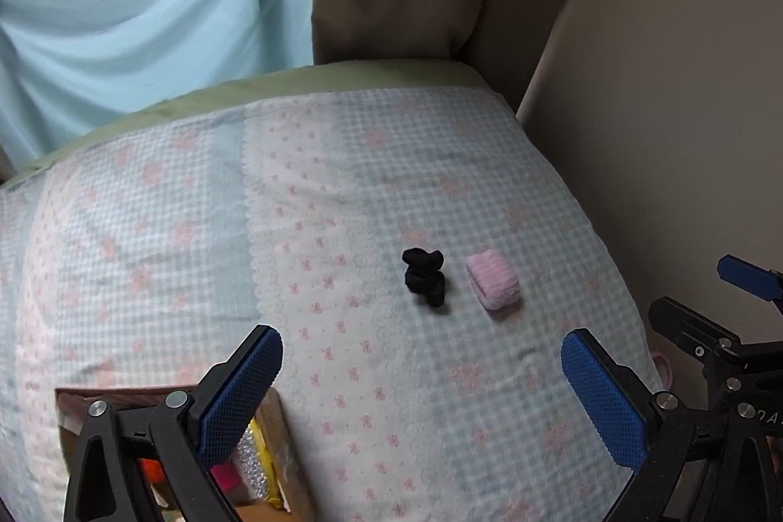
Left or right: which way does the pink rolled cloth at (493, 279) travel to reach the silver-and-yellow scrubber in this shot?
[A] left
[B] right
A
right or left: where does the cardboard box at (285, 455) have to go to get to the black crumpled sock?
[A] left
[B] right
B
The silver-and-yellow scrubber is the target. Does the black crumpled sock need to go farther from the camera or closer to it to reach it? Choose one.
[A] closer
[B] farther
A
Is the black crumpled sock thinner than 20 millimeters in width?
[A] Yes
[B] No
B
to bring the cardboard box at (285, 455) to the black crumpled sock, closer to camera or farther from camera?
[A] closer
[B] farther
B
Which direction on screen, down or up, brings the silver-and-yellow scrubber to the pink rolled cloth at (493, 279)?
[A] up
[B] down
A
Please state whether the pink rolled cloth at (493, 279) is down or up from the cardboard box at (285, 455) in the image frame.
[A] up
[B] down
A
Choose farther or closer: relative to the camera, which way must the cardboard box at (285, 455) move to reach the pink rolled cloth at (493, 279)?
[A] closer
[B] farther
B
